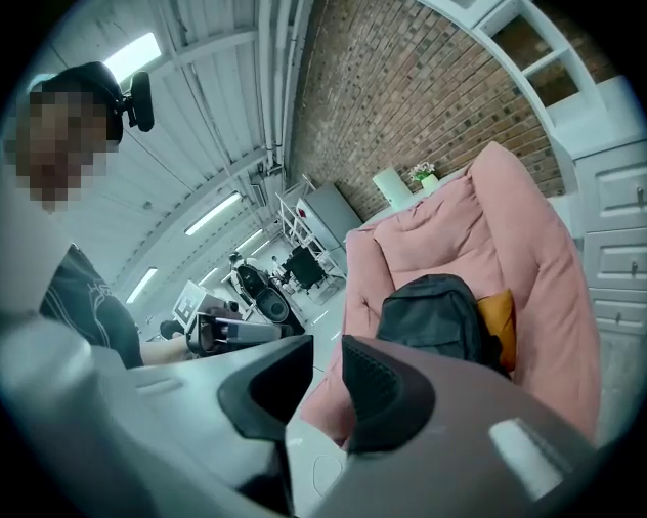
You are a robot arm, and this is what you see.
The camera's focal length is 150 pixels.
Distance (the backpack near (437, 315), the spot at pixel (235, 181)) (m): 3.5
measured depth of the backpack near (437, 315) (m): 0.3
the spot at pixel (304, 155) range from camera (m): 2.2
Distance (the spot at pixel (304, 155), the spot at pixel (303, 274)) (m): 2.1
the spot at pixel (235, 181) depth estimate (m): 2.6
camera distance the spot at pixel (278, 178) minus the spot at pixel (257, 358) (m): 3.1
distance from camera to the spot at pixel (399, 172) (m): 1.2
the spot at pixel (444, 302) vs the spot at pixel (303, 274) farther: spot at pixel (303, 274)
